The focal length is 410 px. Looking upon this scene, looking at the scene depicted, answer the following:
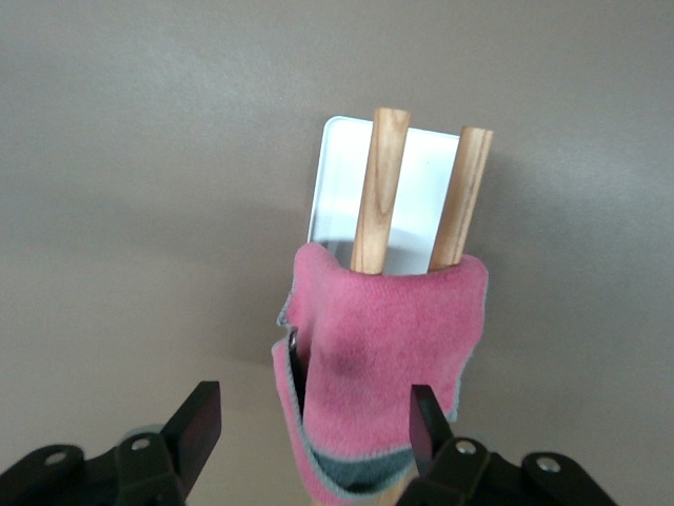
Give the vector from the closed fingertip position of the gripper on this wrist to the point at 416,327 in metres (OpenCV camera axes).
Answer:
(0.045, -0.030, 0.022)

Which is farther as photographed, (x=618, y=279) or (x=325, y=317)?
(x=618, y=279)

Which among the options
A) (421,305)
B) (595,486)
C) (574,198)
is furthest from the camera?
(574,198)

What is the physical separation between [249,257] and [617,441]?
355mm

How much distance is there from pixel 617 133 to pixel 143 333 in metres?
0.39

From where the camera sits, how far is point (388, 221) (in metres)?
0.17

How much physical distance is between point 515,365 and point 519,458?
9.5cm

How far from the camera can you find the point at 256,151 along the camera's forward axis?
292 millimetres

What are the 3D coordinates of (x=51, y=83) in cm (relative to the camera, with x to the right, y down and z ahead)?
(-20.2, -12.1, 28.2)

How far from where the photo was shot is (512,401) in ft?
1.13

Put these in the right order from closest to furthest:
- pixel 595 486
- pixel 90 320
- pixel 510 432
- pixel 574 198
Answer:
1. pixel 595 486
2. pixel 574 198
3. pixel 90 320
4. pixel 510 432

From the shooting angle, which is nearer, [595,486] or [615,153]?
[595,486]

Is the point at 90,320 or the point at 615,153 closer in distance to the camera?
the point at 615,153

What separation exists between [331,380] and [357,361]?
0.02m

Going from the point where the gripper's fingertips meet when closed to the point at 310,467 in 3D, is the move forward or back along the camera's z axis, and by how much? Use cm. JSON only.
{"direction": "forward", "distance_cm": 4.1}

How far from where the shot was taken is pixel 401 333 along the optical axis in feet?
0.61

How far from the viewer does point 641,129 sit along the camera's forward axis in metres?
0.28

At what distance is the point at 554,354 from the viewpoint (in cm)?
33.2

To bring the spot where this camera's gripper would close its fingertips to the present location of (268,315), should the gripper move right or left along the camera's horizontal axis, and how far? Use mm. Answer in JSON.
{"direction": "left", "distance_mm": 48}

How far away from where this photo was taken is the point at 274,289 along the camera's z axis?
1.053ft

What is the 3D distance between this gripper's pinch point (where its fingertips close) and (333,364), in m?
0.03

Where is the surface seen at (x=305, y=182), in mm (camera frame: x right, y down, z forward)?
(-25, -54, 298)

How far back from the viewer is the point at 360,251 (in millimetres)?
180

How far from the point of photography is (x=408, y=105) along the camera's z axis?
0.28m

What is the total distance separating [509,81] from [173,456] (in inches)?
11.36

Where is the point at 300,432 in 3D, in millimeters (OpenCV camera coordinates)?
(-20, 90, 208)

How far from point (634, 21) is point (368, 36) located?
17.4 centimetres
